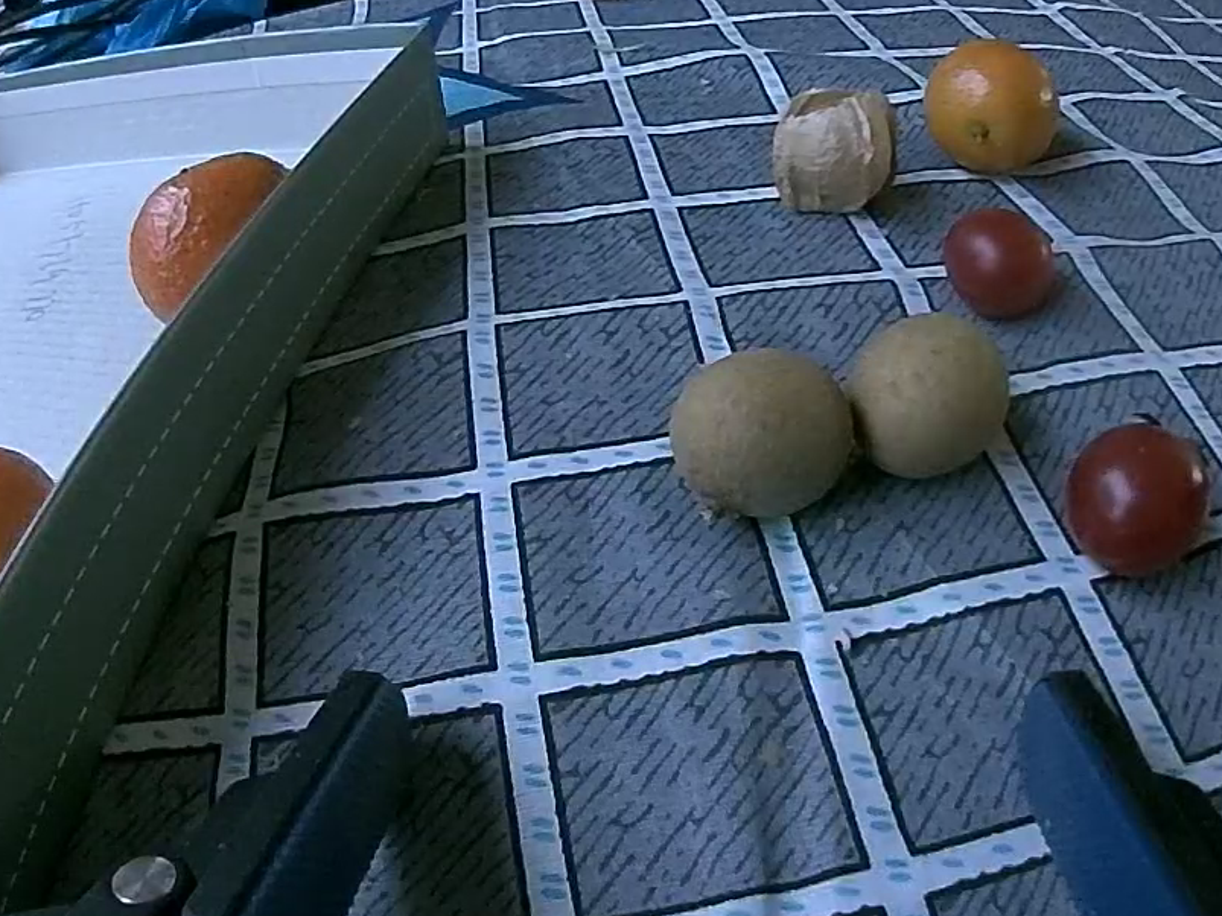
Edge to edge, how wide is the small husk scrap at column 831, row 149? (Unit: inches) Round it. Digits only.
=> 1
